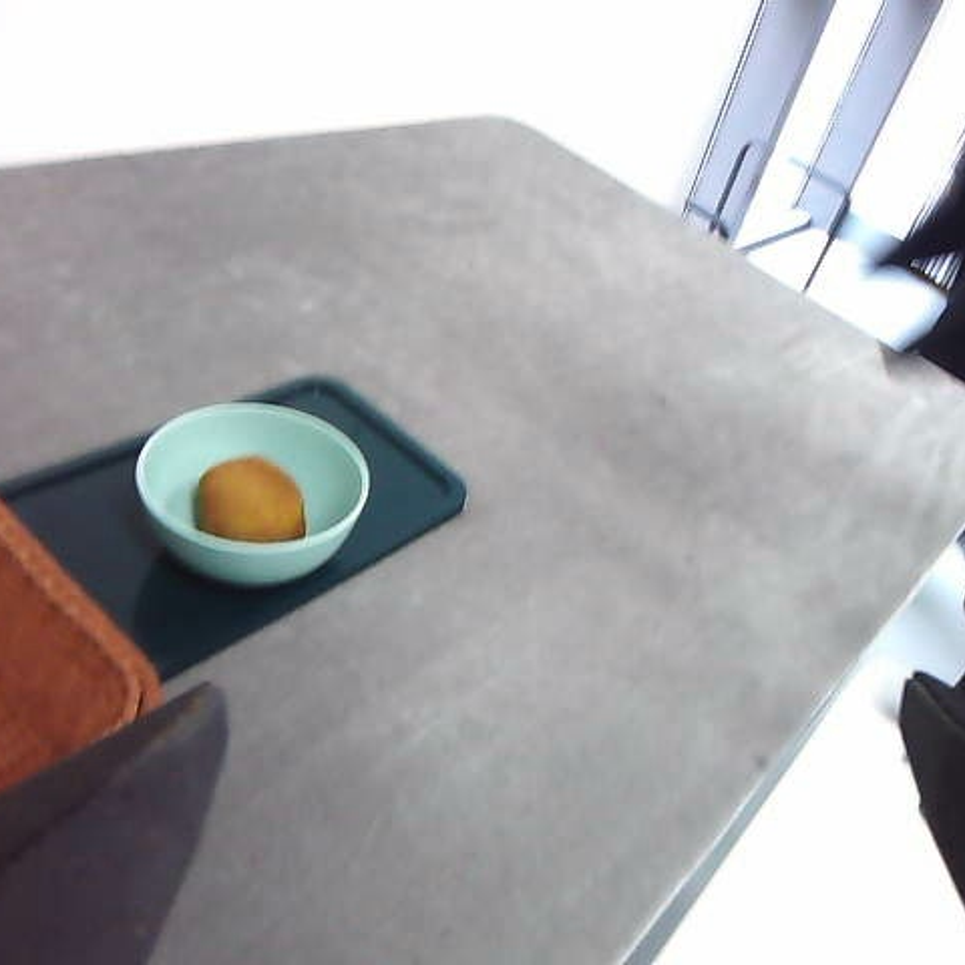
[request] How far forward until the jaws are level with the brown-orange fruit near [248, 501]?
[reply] 0.364 m
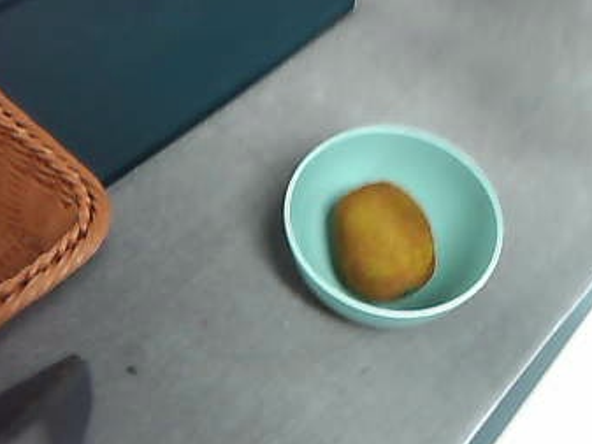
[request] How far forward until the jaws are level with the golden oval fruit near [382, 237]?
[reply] 0.298 m
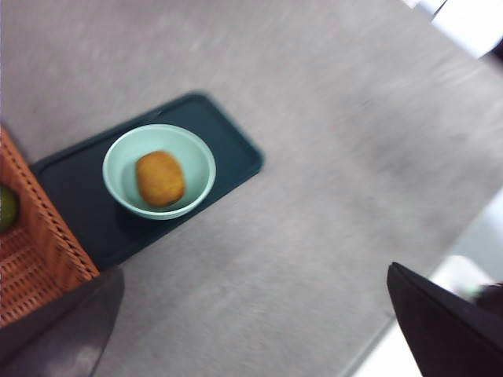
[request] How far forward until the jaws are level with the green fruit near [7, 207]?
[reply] 0.224 m
